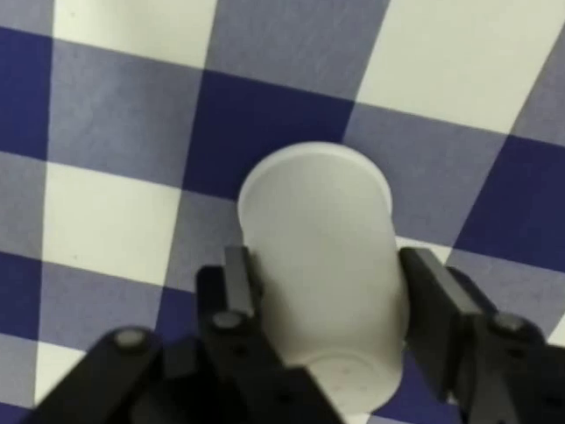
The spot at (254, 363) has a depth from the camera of 11.3 cm.
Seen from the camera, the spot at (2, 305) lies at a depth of 22.7 cm.
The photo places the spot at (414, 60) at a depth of 17.5 cm.
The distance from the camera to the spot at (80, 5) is 16.9 cm.
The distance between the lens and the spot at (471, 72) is 17.7 cm.
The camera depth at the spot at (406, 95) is 18.1 cm.
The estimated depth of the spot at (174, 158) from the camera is 19.3 cm.
